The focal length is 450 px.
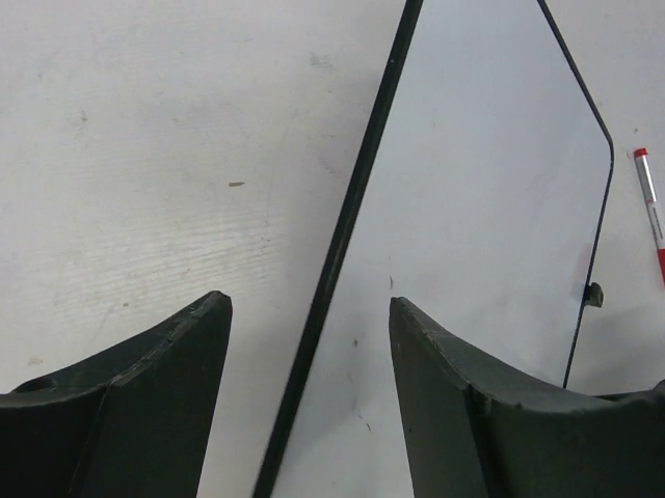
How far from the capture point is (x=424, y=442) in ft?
0.323

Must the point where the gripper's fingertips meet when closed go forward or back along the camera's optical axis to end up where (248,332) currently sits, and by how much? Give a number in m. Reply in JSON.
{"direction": "forward", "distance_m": 0.197}

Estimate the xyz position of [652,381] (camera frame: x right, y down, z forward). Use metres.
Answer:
(0.299, 0.124, 0.421)

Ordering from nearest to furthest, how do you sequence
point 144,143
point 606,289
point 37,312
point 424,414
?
1. point 424,414
2. point 37,312
3. point 144,143
4. point 606,289

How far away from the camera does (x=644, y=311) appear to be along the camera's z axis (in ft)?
1.405

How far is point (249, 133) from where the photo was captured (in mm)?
364

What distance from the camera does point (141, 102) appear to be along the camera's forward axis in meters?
0.349

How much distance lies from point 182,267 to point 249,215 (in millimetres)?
66

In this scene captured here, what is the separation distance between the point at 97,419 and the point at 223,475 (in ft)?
1.002

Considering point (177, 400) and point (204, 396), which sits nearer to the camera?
point (177, 400)

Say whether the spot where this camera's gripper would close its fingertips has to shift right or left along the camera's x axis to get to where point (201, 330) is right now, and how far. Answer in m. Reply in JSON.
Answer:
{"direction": "left", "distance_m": 0.026}

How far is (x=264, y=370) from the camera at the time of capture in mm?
344

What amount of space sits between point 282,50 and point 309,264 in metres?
0.182

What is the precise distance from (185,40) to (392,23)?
0.181 meters

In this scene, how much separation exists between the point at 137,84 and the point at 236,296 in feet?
0.603

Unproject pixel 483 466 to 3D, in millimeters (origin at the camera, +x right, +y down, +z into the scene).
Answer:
(21, 31, 63)

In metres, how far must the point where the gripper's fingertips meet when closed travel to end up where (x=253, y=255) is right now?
0.212

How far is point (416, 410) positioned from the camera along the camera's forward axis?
106 millimetres

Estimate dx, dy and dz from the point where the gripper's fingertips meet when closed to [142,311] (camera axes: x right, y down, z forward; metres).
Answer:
(-0.133, 0.028, 0.182)

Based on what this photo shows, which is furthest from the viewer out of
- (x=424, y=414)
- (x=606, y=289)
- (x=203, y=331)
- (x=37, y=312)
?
(x=606, y=289)

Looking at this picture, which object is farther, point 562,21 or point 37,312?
point 562,21

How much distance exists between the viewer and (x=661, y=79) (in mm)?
466

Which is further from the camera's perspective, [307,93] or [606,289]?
[606,289]

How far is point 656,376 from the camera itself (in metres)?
0.423

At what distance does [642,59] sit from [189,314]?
53.8cm

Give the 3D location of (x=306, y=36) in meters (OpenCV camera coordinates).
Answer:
(-0.023, -0.182, 0.385)

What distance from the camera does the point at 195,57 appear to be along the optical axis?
362mm
